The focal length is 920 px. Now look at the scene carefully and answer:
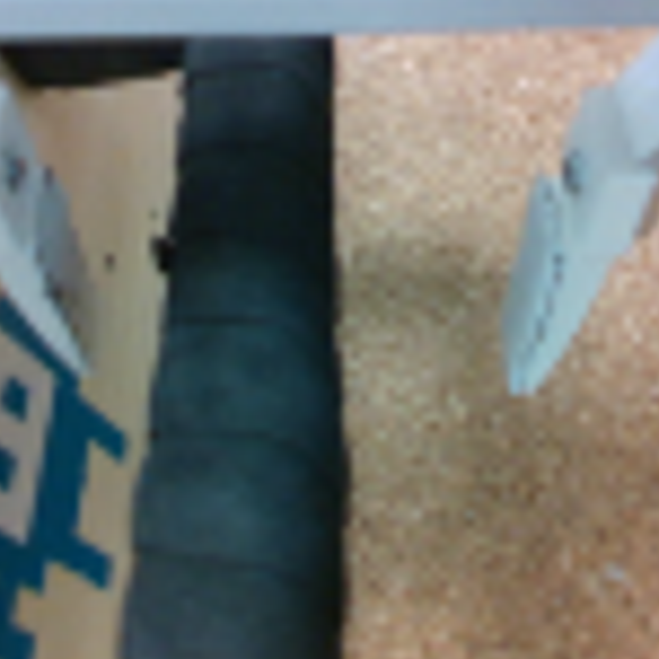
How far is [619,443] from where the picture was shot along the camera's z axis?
0.892ft

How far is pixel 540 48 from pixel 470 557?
0.676 ft

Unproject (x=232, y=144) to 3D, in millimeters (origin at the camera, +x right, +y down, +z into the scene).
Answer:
(-17, -33, 163)

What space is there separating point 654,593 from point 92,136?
198 millimetres

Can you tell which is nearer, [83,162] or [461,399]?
[83,162]

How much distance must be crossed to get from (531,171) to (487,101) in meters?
0.04

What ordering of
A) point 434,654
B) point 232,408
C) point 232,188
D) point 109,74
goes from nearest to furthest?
1. point 232,408
2. point 232,188
3. point 109,74
4. point 434,654

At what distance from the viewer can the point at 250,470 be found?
0.13 meters

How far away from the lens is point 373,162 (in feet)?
1.20

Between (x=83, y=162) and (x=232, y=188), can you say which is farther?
(x=83, y=162)

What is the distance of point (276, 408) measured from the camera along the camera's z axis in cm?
13.4

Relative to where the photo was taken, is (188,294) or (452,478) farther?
(452,478)

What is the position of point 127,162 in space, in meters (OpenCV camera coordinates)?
(-0.061, -0.050, 0.279)

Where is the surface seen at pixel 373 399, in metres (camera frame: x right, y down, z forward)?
(0.015, 0.024, 0.308)

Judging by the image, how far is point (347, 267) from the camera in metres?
0.34

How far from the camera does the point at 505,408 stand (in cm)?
29.0

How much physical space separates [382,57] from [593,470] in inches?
8.22

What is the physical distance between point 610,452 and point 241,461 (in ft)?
0.56

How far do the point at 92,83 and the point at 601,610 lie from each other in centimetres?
19.0

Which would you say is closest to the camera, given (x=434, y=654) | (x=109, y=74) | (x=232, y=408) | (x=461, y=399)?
(x=232, y=408)

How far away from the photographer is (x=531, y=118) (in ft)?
1.15

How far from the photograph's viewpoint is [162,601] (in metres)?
0.12

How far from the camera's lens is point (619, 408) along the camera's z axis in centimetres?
27.7
